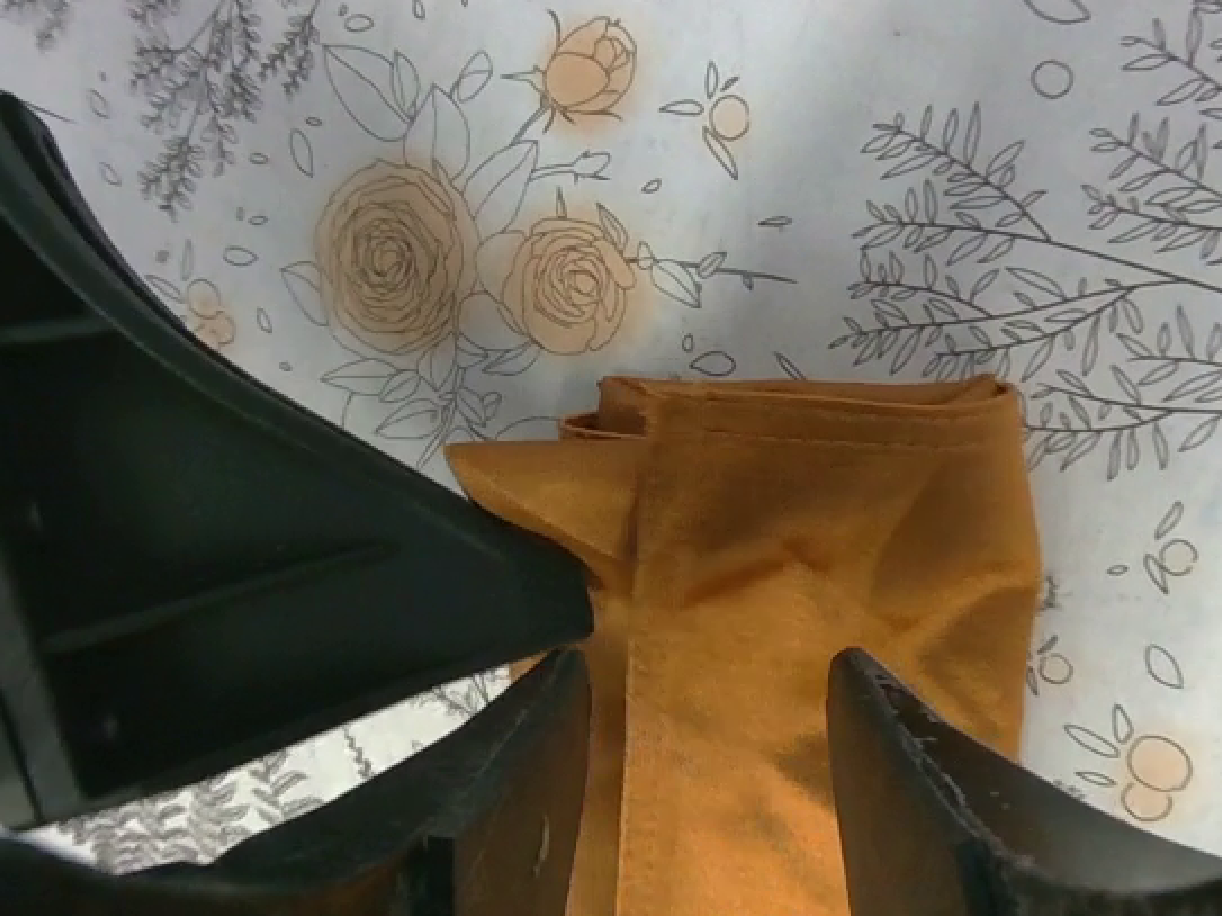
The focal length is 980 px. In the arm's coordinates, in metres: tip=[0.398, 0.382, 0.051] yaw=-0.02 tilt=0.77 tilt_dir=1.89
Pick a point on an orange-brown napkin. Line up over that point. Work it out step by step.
Orange-brown napkin: pixel (791, 518)
Going straight down, the gripper lands at: (759, 627)
Error right in the picture ≈ 0.006 m
Error up in the picture ≈ 0.019 m
Picture right, in the arm's axes = (cos(yaw), sin(yaw)) = (cos(-0.02), sin(-0.02)) = (1.000, -0.020)
Picture up, in the arm's axes = (-sin(yaw), cos(yaw)) = (0.020, 1.000)
Move = error right × picture right + error up × picture up = 0.006 × (1.000, -0.020) + 0.019 × (0.020, 1.000) = (0.006, 0.019) m
New position = tip + move = (0.398, 0.382) + (0.006, 0.019) = (0.404, 0.401) m
Distance to move = √(0.006² + 0.019²) = 0.01992 m
Already lined up (within 0.02 m)? 0.01992 < 0.02, so yes
